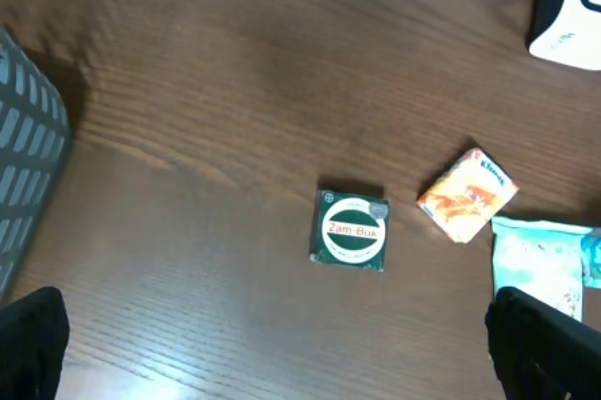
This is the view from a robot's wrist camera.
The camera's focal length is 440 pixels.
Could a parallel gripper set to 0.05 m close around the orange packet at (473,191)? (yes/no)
No.
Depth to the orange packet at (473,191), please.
About 0.389 m.
